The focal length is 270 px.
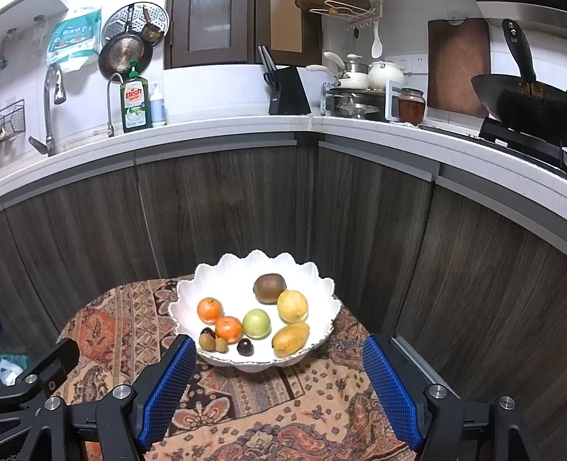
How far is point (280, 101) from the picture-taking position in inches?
40.05

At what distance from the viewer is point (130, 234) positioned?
1.882ft

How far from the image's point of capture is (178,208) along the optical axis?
604 millimetres

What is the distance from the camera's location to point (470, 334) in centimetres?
31.3

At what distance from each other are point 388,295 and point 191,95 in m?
1.02

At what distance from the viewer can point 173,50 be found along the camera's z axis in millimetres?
887

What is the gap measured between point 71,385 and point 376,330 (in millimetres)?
619

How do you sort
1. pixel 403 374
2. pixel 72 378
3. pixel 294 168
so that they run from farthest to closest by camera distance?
pixel 294 168, pixel 72 378, pixel 403 374

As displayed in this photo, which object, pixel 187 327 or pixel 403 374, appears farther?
pixel 187 327

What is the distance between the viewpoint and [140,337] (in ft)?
1.32

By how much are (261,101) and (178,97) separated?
36.2 cm

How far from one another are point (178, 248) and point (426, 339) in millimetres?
599

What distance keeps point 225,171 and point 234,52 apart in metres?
0.75

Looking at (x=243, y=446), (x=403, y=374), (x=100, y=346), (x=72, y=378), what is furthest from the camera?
(x=100, y=346)

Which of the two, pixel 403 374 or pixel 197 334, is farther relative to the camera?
pixel 197 334

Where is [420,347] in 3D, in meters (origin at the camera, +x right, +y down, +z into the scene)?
(0.261, 0.210, 0.418)

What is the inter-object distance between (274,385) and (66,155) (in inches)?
24.10

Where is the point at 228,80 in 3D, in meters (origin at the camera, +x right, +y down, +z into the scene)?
(-0.227, -0.651, 0.998)

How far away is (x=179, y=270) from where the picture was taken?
666 millimetres

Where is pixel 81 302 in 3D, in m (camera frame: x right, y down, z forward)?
(-0.566, 0.179, 0.568)

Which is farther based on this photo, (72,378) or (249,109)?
(249,109)

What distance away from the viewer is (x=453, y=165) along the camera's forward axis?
0.990ft

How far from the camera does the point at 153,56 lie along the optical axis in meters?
0.83
